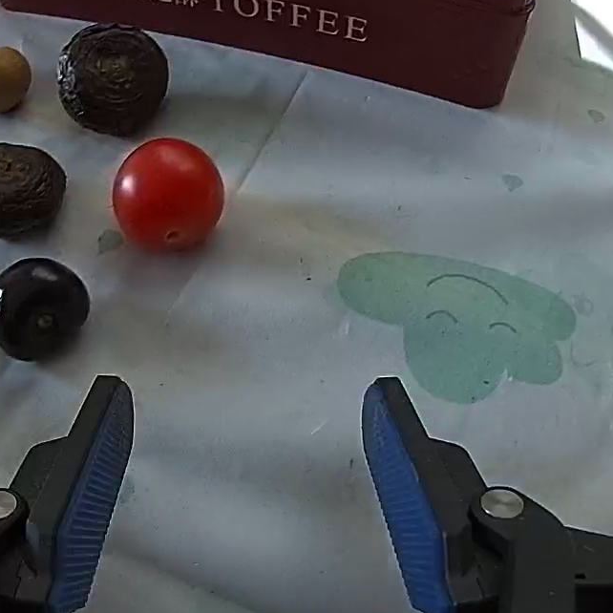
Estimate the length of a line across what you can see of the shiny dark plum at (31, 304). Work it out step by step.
Physical size ≈ 2.5 cm
Endpoints: (0, 273), (70, 343)
Size in pixels = √((70 - 0)² + (343 - 273)²) = 99 px
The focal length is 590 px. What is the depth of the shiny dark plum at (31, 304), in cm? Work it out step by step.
Distance from the camera = focal length · physical size / size in pixels = 590 · 2.5 / 99 = 14.9 cm
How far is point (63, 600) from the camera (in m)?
0.063
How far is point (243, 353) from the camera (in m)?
0.149
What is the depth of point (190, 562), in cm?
11.8
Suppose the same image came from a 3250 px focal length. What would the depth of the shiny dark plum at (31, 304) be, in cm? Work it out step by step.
Distance from the camera = focal length · physical size / size in pixels = 3250 · 2.5 / 99 = 82.1 cm
